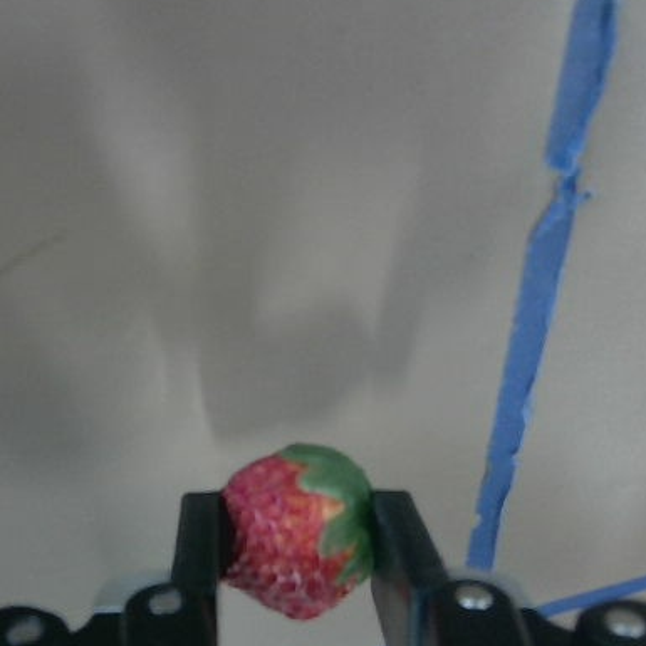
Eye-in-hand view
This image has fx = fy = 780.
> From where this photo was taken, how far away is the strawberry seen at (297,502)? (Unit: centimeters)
13.8 centimeters
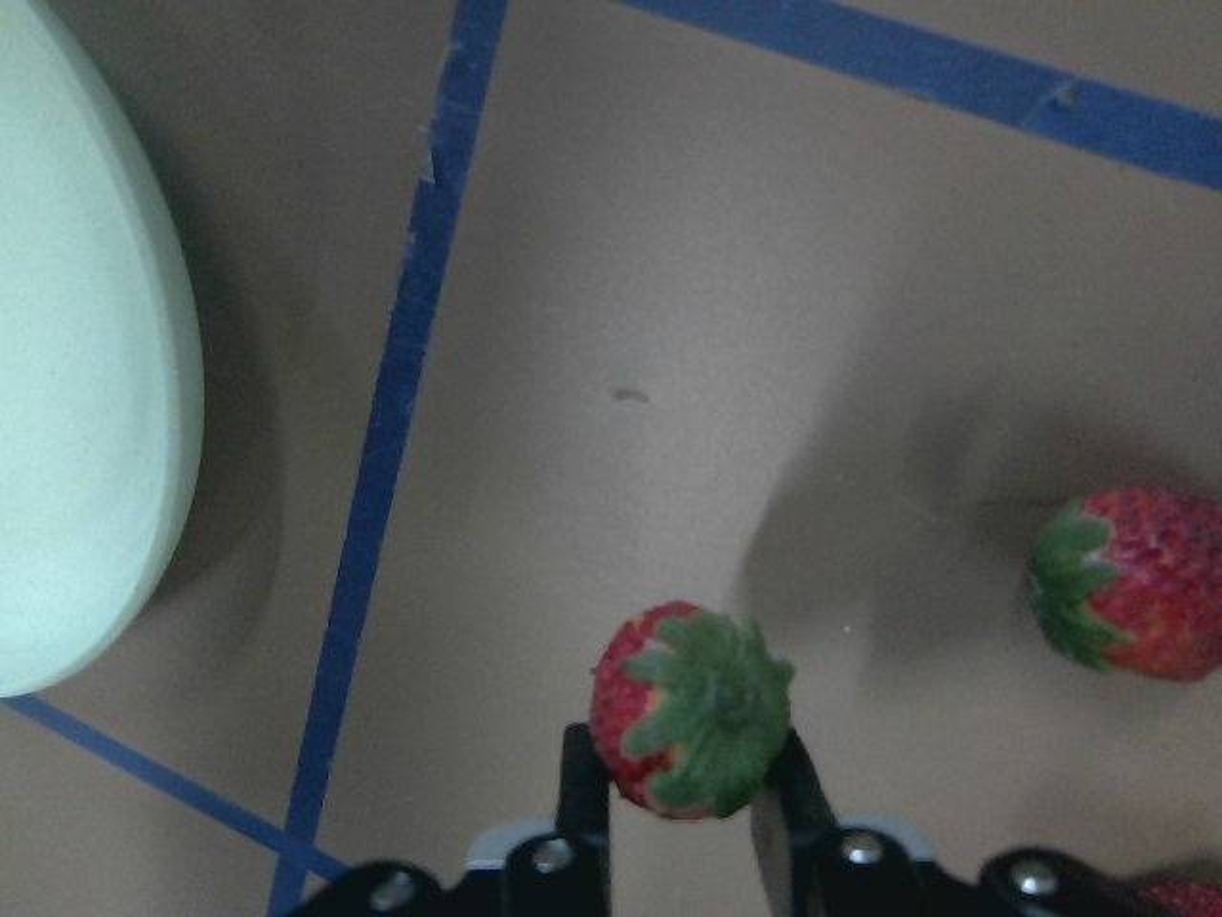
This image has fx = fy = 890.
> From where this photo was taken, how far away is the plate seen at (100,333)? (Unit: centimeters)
20.2 centimeters
